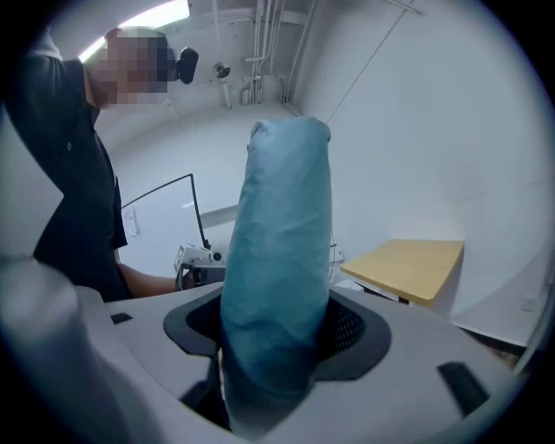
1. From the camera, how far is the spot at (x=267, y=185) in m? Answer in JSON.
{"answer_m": 0.08}
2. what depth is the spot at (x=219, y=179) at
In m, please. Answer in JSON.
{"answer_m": 1.48}
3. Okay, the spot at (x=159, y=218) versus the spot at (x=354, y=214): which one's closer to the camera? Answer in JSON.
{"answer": "spot at (x=159, y=218)"}
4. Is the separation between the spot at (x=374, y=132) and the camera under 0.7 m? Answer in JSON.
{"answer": false}
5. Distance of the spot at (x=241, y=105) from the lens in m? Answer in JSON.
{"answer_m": 1.58}
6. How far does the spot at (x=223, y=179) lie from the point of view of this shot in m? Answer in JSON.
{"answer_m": 1.49}
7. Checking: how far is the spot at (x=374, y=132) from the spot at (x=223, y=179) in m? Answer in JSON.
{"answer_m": 1.63}
